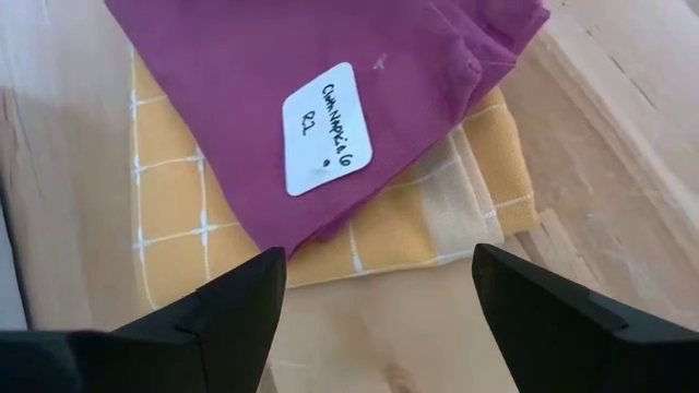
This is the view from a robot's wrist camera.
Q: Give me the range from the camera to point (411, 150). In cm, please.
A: 12.0
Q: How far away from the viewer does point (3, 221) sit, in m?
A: 0.206
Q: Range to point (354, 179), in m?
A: 0.127
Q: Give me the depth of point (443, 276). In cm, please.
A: 14.4
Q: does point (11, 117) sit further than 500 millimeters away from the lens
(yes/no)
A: No
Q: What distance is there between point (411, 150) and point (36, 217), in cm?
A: 22.8
